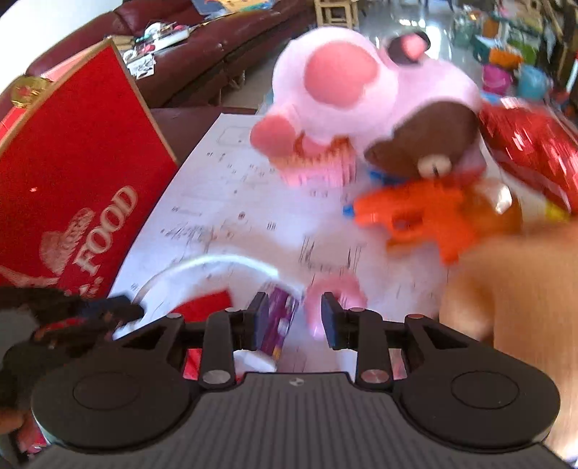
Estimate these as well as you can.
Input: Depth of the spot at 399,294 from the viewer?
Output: About 0.224 m.
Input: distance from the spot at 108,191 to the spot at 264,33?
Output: The distance is about 1.679 m.
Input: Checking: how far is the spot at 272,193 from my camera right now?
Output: The depth is 0.305 m.
